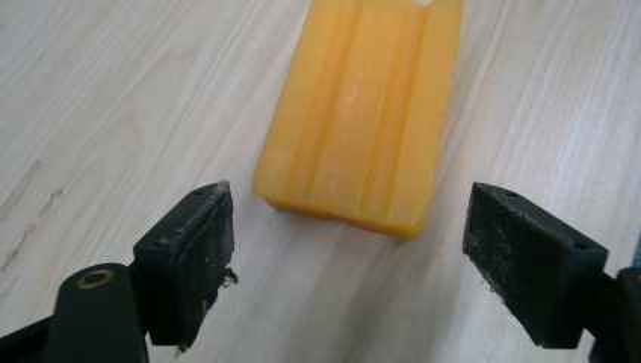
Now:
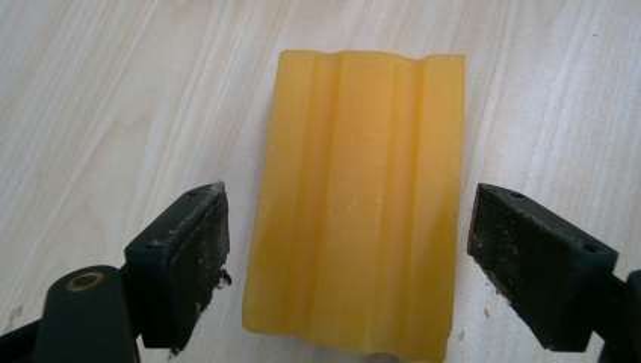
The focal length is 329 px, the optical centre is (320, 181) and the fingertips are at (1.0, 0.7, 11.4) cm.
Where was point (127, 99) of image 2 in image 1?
[182, 35]
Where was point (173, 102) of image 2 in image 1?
[219, 40]
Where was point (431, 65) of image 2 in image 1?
[435, 8]
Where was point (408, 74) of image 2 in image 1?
[415, 19]
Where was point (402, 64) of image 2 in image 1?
[411, 7]
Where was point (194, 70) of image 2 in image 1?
[240, 18]
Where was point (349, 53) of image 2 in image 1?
out of view
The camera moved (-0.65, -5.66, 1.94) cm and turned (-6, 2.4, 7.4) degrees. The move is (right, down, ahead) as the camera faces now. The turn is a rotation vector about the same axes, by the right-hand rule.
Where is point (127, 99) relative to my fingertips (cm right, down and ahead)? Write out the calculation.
Match in image 1: (182, 35)
Lens distortion: small
With the camera's turn undone = (182, 35) rotated by (6, -2.4, -7.4) degrees = (136, 10)
Disparity in y = 10 - 99 = -89 px
Pixels from centre = 10 - 181 = -171 px
Depth = (focal length × move down - pixels from centre × move ahead) / disparity = (329 × (-5.66) - (-171) × 1.94) / (-89) = (-1862.14 - (-331.74)) / (-89) = -1530.4 / (-89) = 17.2 cm
Right of the camera ≈ -10.2 cm
Down from the camera ≈ -4.4 cm
From the fingertips = (right, down, depth) - fingertips = (-10.2, -4.4, 17.2) - (1.0, 0.7, 11.4) = (-11.2, -5.1, 5.8) cm
Between the fingers? no
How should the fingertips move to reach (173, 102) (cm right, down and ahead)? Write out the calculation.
Match in image 1: (219, 40)
Lens distortion: small
With the camera's turn undone = (219, 40) rotated by (6, -2.4, -7.4) degrees = (177, 11)
Disparity in y = 11 - 102 = -91 px
Pixels from centre = 11 - 181 = -170 px
Depth = (focal length × move down - pixels from centre × move ahead) / disparity = (329 × (-5.66) - (-170) × 1.94) / (-91) = (-1862.14 - (-329.8)) / (-91) = -1532.34 / (-91) = 16.8 cm
Right of the camera = (x - centre x) × depth / focal length = (173 - 320) × 16.8 / 329 = -7.5 cm
Down from the camera = (y - centre y) × depth / focal length = (102 - 181) × 16.8 / 329 = -4.0 cm
From the fingertips = (right, down, depth) - fingertips = (-7.5, -4.0, 16.8) - (1.0, 0.7, 11.4) = (-8.5, -4.7, 5.4) cm
Between the fingers? no
